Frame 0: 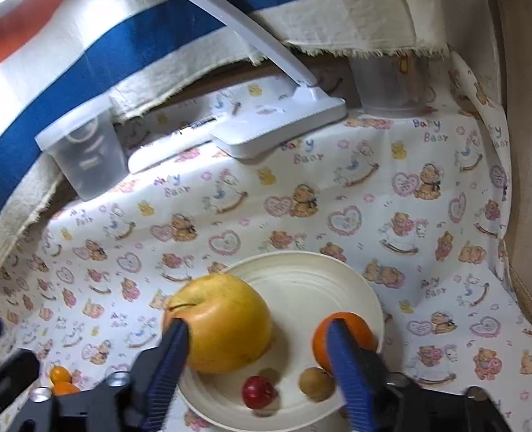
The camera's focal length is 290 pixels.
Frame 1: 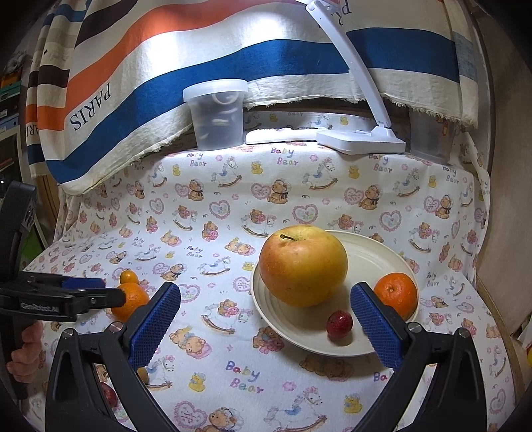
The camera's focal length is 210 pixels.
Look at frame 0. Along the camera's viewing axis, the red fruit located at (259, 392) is 180 mm out.
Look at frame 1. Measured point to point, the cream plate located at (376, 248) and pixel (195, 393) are 277 mm apart.
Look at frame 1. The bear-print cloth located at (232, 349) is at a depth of 164 mm.
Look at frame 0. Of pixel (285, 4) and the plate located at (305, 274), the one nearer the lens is pixel (285, 4).
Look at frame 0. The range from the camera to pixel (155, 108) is 353 mm.
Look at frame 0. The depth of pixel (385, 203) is 274 mm.
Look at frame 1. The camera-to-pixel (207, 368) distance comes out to 144 mm.
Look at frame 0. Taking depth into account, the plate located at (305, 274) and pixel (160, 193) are 174 mm apart.
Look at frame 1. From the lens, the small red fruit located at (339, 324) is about 156 mm away.
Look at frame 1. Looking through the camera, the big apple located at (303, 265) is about 165 mm away.
